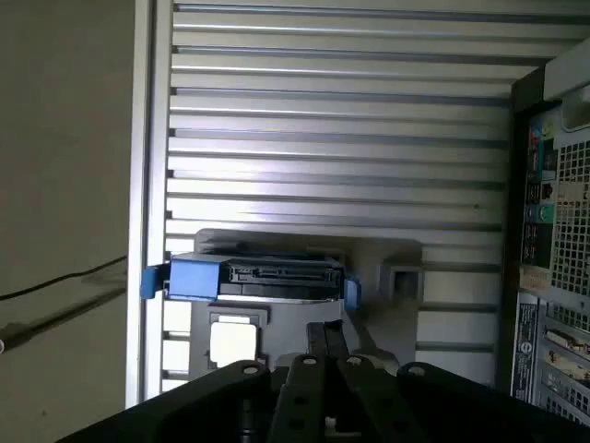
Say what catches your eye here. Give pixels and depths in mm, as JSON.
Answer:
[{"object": "connector", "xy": [266, 275], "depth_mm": 200}]

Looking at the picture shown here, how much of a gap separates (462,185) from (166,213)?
0.29 metres

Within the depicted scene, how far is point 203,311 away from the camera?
34.4 centimetres

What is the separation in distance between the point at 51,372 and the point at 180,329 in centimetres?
111.8

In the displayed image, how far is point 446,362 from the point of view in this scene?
1.155 ft

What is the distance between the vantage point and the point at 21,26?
1162mm

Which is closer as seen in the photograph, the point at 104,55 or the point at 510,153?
the point at 510,153

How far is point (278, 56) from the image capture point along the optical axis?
0.35 meters

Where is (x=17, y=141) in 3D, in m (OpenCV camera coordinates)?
(-0.898, -0.275, 1.167)

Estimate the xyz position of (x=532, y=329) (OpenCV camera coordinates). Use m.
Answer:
(0.204, 0.088, 0.310)

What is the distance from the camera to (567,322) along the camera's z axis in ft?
0.88

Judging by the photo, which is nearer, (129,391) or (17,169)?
(129,391)

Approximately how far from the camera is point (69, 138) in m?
1.16

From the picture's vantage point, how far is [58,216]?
116.3 centimetres

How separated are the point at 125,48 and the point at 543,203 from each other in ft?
4.13

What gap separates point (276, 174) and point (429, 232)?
0.16m

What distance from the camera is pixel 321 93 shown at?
0.35 metres
